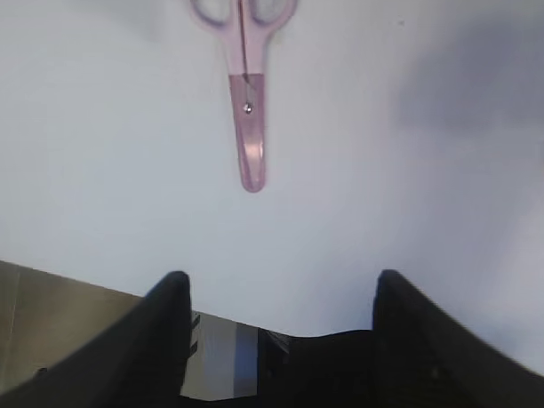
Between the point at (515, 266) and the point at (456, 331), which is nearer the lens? point at (456, 331)
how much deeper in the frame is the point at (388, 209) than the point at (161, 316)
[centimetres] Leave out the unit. 17.5
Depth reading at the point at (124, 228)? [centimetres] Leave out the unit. 27.0
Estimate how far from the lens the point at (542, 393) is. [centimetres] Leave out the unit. 6.7
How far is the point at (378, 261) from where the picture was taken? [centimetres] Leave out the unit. 28.5
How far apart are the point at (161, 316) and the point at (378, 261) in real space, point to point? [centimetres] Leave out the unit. 21.3
